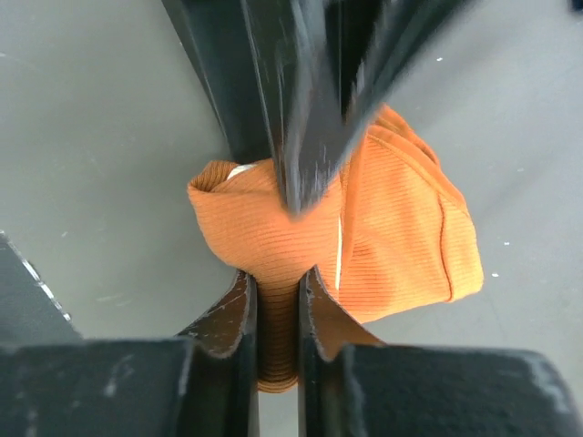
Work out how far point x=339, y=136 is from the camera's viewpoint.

10.8 centimetres

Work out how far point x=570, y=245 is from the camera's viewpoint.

24.0 centimetres

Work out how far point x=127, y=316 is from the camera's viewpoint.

14.3 centimetres

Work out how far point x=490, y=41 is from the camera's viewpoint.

20.3 centimetres

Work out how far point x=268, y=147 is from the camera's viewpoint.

14.9 centimetres

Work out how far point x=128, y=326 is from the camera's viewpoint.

14.3 centimetres

